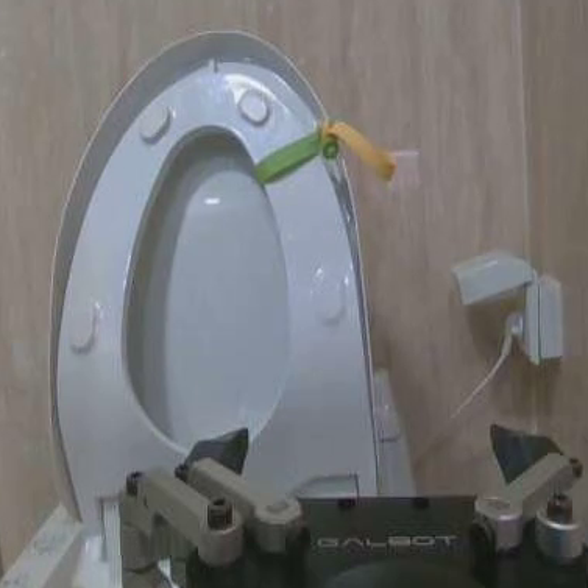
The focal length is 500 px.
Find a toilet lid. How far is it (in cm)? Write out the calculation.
Position in the image: (208, 311)
Endpoints: (53, 289), (357, 255)
Span in pixels = √((357 - 53)² + (289 - 255)²) = 306 px
True span ≈ 36.8 cm
Distance from the camera = focal length × true span / span in pixels = 500 × 36.8 / 306 = 60.1 cm
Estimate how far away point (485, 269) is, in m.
0.803
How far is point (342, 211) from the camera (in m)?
0.590
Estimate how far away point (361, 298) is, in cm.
57.1
